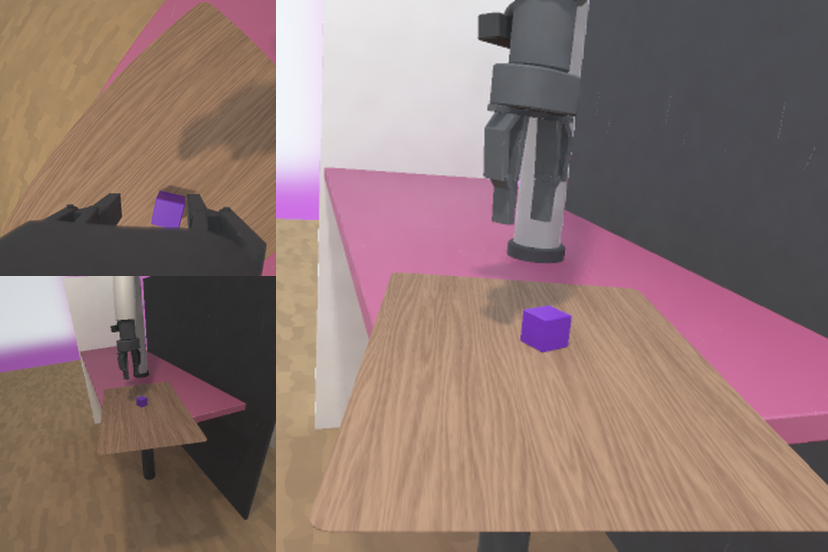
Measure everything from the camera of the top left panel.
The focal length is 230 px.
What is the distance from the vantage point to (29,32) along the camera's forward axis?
48.14 inches

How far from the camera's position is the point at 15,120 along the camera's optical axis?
1.26m

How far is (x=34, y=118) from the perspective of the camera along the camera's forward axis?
122.5cm

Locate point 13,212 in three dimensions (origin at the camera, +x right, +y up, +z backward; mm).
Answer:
(-219, -119, -335)

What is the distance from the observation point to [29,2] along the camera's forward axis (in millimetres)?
1225

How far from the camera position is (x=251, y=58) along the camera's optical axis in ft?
0.81

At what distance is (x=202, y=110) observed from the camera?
263 mm

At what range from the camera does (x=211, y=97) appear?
260 millimetres

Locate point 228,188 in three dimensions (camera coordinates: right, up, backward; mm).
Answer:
(112, -63, -260)

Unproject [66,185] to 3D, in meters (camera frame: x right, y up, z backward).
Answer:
(-0.103, -0.066, -0.307)

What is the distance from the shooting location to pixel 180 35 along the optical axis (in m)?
0.27

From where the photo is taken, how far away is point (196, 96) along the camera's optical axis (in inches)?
10.39

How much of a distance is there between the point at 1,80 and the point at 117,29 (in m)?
0.83
